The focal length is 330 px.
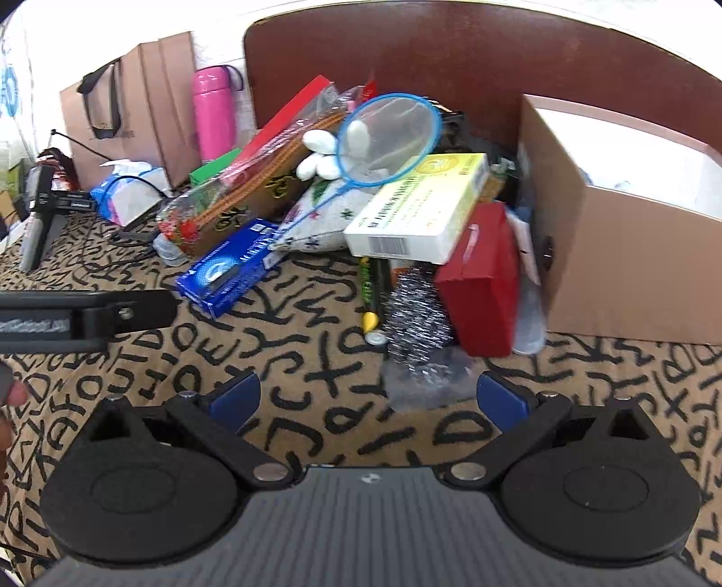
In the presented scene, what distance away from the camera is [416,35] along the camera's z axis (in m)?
0.331

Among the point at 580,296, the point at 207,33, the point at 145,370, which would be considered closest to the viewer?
the point at 580,296

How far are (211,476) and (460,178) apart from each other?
0.230 m

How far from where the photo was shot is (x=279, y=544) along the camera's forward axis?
0.038m

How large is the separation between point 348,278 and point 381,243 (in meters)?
0.080

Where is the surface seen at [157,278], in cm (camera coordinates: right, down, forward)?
(-22.3, -1.5, 30.5)

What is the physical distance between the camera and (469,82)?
35.4 cm

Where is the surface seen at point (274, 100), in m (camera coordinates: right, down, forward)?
(-0.145, -0.293, 0.440)

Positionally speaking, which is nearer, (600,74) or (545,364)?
(545,364)

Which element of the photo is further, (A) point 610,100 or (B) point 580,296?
(A) point 610,100

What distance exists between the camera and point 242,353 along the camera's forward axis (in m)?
0.230

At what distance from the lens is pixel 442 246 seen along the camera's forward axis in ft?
0.619

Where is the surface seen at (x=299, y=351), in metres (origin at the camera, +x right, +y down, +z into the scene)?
(-0.048, 0.040, 0.226)

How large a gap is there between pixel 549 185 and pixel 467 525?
0.827 ft

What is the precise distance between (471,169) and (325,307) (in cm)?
15.2

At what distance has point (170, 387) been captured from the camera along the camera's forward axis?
0.207 metres

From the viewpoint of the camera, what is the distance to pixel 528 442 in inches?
2.55

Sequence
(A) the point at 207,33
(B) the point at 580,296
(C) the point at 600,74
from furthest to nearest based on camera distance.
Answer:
(A) the point at 207,33
(C) the point at 600,74
(B) the point at 580,296

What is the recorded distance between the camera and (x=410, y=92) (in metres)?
0.385

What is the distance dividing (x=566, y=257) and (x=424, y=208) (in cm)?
9.6

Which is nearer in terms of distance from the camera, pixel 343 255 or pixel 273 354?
pixel 273 354

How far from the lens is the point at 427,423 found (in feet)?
0.597

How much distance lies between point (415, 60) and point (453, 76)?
5.3cm
